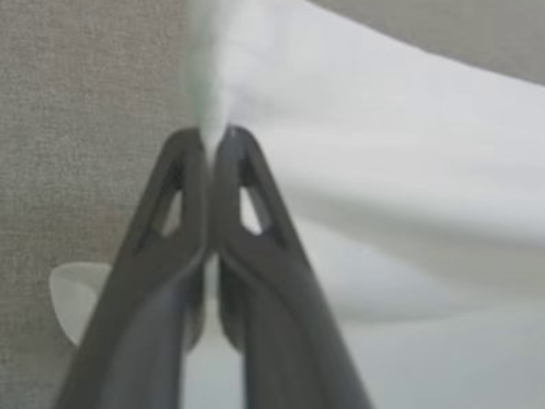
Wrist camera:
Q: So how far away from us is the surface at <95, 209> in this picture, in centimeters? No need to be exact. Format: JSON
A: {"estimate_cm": 24}
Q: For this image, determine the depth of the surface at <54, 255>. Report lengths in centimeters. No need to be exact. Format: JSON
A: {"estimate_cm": 23}
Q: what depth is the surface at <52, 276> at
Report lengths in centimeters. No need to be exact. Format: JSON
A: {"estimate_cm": 22}
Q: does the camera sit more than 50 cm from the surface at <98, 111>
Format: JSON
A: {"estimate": false}
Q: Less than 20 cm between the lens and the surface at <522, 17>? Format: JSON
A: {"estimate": false}
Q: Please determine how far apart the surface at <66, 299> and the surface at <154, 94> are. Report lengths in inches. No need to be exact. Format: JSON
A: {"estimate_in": 4}
